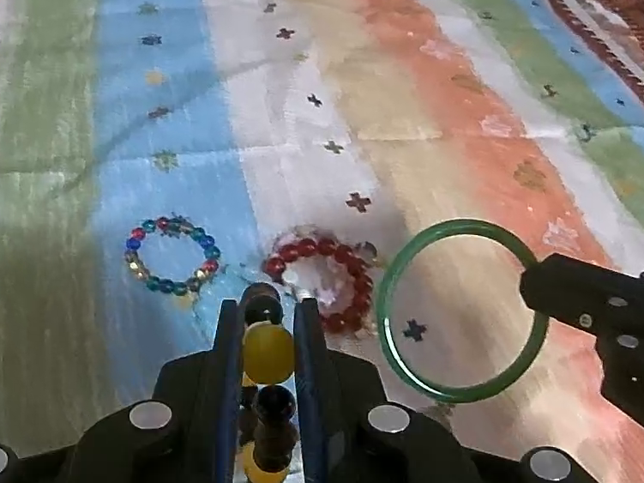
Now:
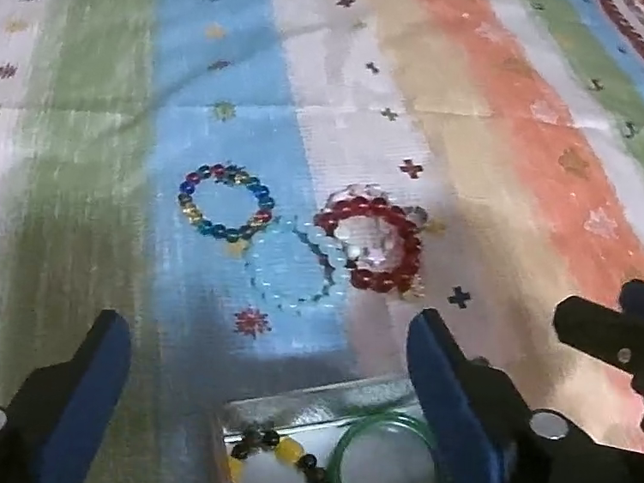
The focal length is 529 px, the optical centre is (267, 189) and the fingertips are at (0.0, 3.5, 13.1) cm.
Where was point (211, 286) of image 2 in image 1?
[162, 343]
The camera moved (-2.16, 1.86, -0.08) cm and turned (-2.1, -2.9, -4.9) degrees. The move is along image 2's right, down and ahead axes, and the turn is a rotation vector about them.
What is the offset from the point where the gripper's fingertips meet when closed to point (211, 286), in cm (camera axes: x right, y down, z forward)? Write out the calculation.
Match in image 1: (162, 343)
Lens distortion: too large to triangulate
Depth ≈ 32.0 cm
Right of the camera = (x - centre x) · depth / focal length = (211 - 267) · 32.0 / 529 = -3.4 cm
Down from the camera = (y - centre y) · depth / focal length = (286 - 189) · 32.0 / 529 = 5.9 cm
From the fingertips = (right, down, depth) - fingertips = (-3.4, 5.9, 32.0) - (0.0, 3.5, 13.1) = (-3.4, 2.4, 18.9) cm
Between the fingers? no
